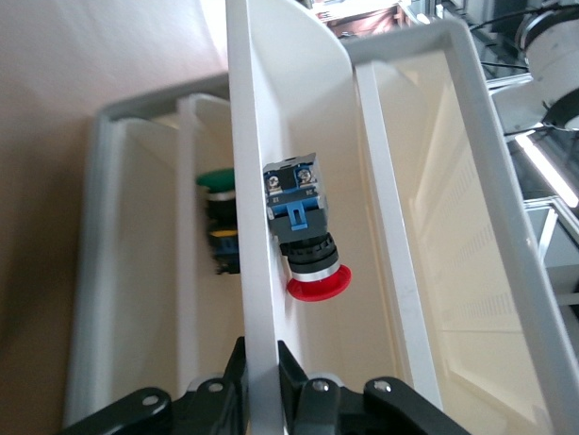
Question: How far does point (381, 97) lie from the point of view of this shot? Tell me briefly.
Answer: Around 28.5 centimetres.

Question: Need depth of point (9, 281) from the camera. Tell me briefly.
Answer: Depth: 20.6 centimetres.

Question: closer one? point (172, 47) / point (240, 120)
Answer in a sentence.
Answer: Point (240, 120) is in front.

